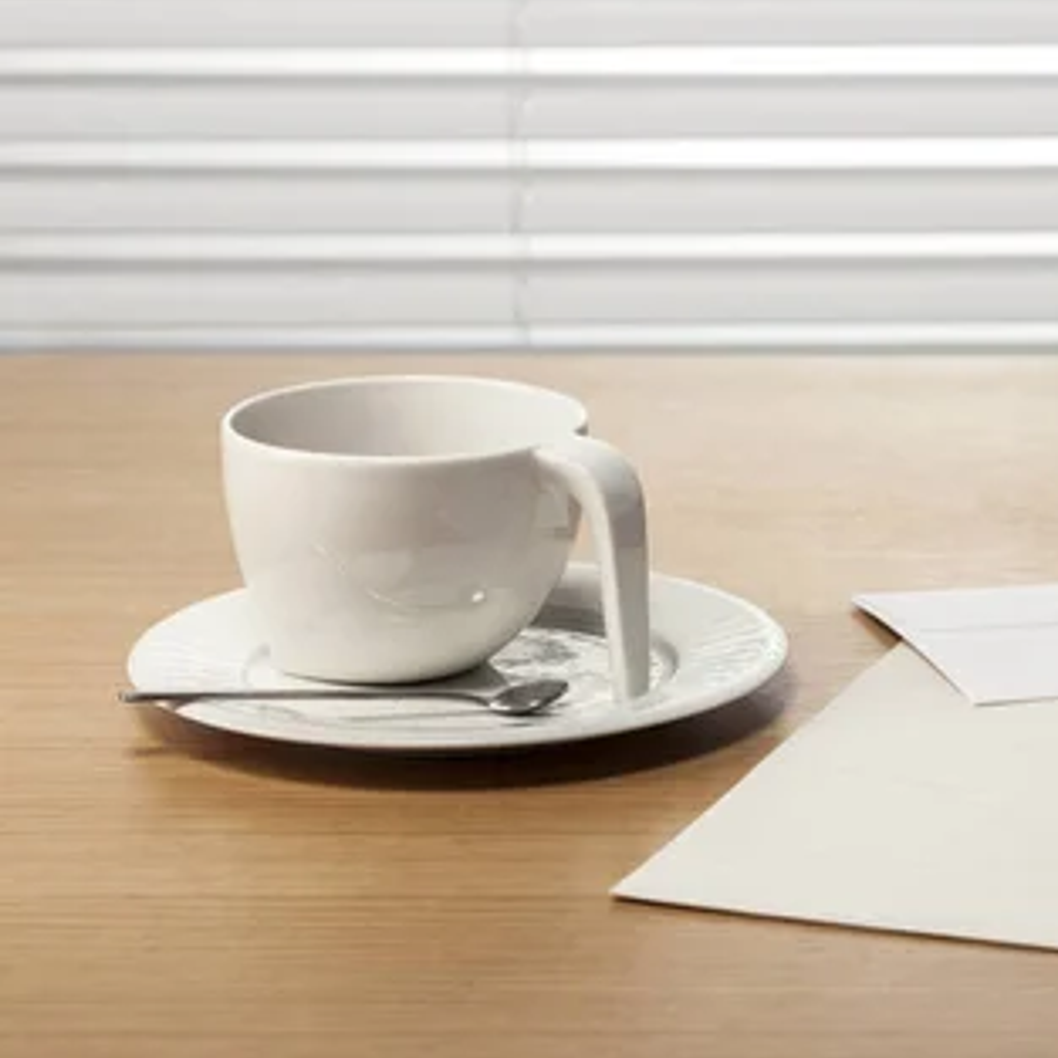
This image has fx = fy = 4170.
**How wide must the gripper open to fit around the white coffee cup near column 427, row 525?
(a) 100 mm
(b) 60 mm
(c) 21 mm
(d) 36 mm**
a

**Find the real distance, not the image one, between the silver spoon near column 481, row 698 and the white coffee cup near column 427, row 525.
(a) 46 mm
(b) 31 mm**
a

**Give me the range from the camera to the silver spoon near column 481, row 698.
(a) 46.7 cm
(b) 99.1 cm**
b

